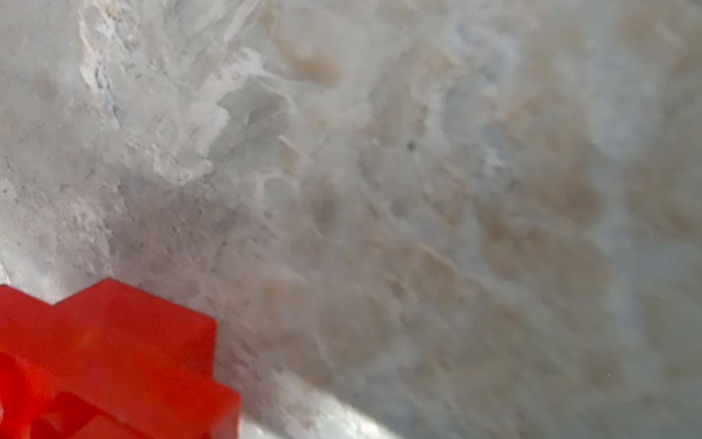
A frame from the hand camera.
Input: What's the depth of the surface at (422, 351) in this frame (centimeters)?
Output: The surface at (422, 351) sits about 11cm away.
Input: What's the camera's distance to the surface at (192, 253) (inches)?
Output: 5in or so.
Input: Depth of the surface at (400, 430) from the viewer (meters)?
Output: Roughly 0.12m from the viewpoint.
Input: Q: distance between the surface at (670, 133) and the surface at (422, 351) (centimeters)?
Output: The distance is about 5cm.
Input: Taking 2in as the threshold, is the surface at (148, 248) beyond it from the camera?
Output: yes
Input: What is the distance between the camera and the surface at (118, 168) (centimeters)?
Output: Around 12cm.
